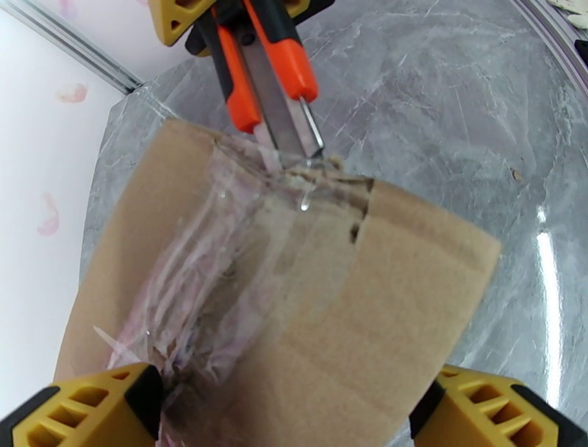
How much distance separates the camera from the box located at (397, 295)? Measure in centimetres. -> Somewhere near 6.1 centimetres.
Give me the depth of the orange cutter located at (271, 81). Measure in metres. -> Around 0.091 metres.
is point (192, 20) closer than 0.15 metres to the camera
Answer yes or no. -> Yes
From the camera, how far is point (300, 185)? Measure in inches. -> Roughly 3.1 inches from the viewpoint.
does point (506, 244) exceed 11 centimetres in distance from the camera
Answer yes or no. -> Yes
